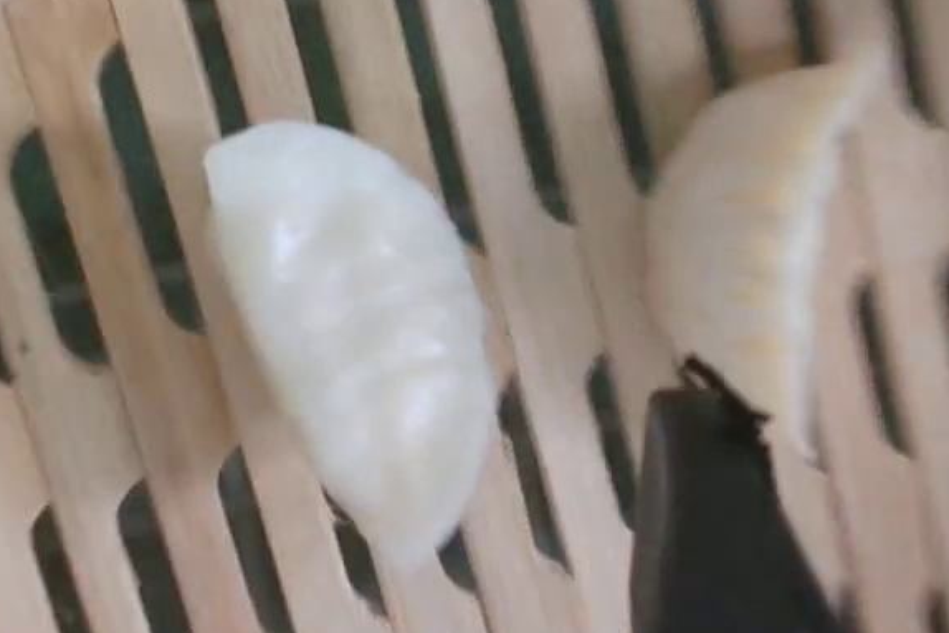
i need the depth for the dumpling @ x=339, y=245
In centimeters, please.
21.4 centimeters
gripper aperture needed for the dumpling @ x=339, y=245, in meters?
0.034 meters
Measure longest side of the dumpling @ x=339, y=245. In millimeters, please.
65 millimeters
